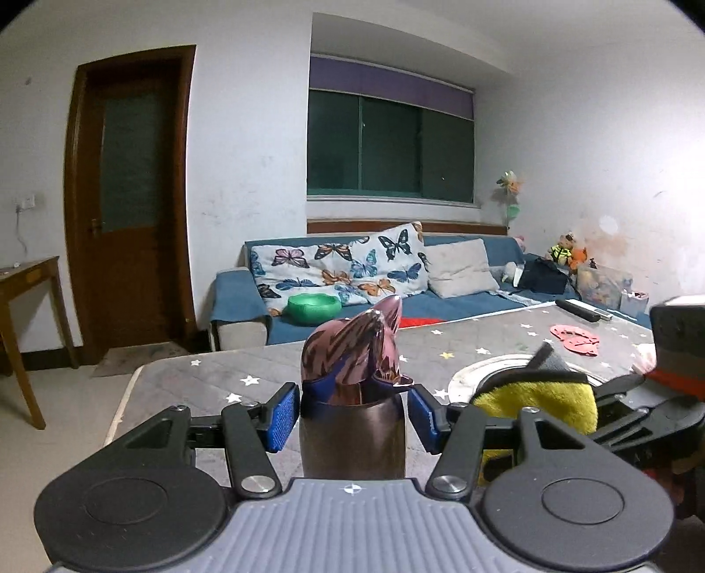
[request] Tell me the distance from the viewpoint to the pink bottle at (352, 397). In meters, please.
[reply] 0.12
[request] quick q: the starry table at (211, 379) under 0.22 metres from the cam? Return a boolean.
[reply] false
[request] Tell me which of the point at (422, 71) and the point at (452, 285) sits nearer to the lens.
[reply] point at (452, 285)
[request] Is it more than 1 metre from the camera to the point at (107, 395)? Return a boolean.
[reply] true
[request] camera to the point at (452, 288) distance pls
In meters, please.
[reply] 2.24
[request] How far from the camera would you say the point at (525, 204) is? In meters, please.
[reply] 2.71
